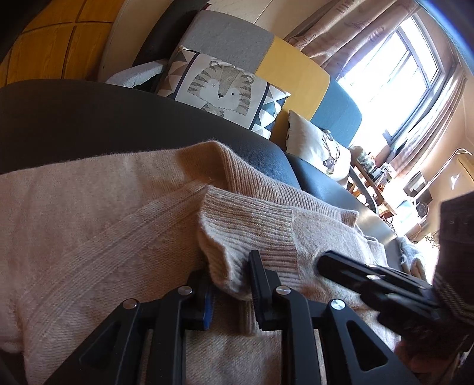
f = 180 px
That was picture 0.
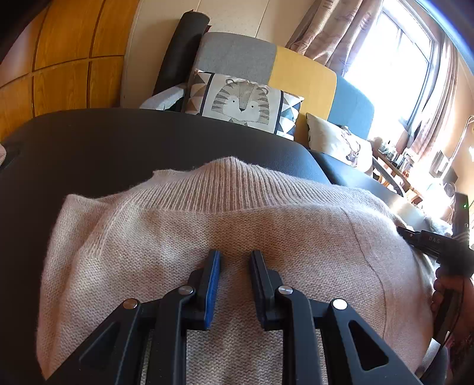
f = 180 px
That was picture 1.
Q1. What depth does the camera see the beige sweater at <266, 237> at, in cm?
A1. about 13.2 centimeters

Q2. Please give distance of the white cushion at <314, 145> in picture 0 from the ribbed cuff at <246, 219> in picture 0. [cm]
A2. about 76.4 centimeters

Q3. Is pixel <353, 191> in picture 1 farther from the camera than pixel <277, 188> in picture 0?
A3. yep

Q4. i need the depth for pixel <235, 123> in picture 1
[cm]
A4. about 38.1 centimeters

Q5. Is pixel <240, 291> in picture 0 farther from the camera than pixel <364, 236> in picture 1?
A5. nope

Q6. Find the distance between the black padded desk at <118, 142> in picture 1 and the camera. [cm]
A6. about 22.2 centimeters

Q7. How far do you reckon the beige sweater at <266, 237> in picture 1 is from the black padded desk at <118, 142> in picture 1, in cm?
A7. about 24.6 centimeters

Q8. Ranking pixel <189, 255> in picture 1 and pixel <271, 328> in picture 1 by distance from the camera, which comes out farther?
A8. pixel <189, 255> in picture 1

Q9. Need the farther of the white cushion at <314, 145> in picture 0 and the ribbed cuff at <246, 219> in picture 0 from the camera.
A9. the white cushion

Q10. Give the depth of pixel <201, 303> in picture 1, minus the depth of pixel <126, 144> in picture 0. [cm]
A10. -9.5 centimeters

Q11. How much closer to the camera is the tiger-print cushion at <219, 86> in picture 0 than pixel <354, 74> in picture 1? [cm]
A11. 26.6 centimeters

